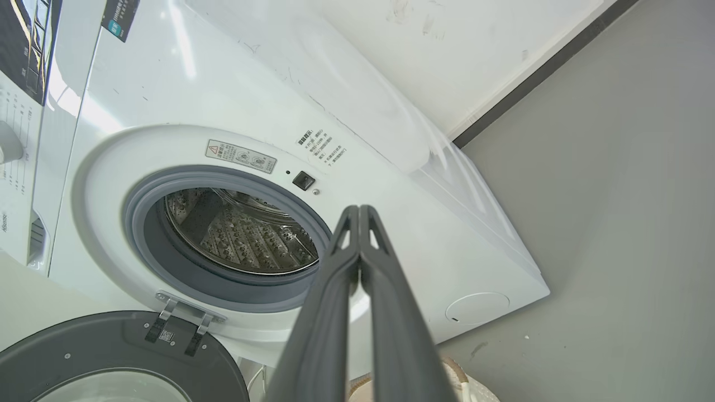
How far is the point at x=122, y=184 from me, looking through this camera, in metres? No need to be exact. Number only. 0.37
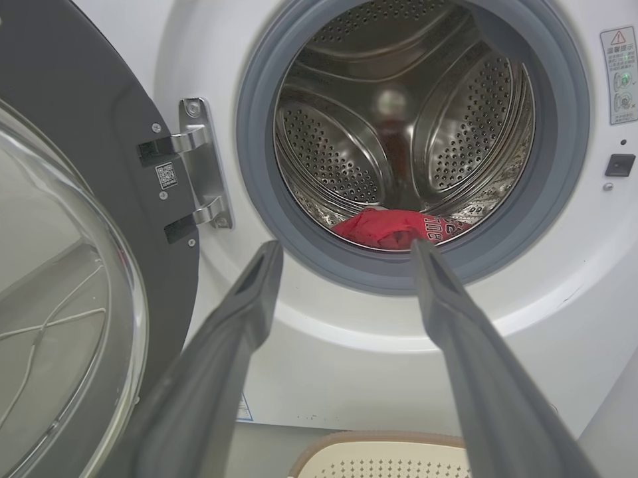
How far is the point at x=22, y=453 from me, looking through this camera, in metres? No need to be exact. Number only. 0.26
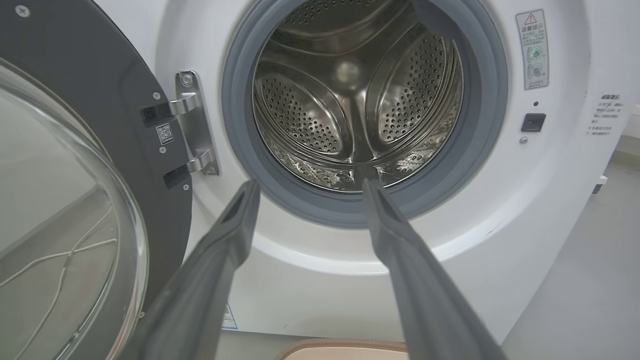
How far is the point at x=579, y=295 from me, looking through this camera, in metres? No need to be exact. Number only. 0.63
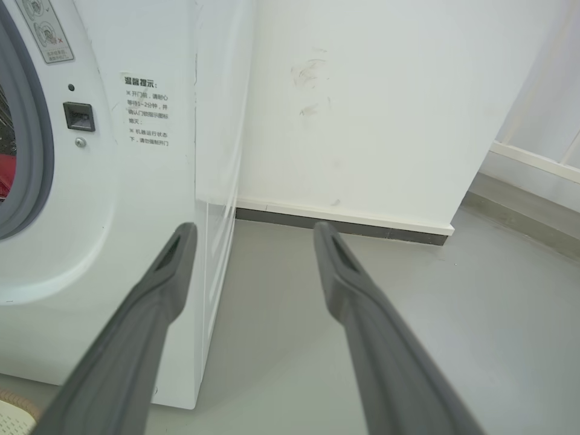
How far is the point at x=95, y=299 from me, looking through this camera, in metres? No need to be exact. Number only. 0.31
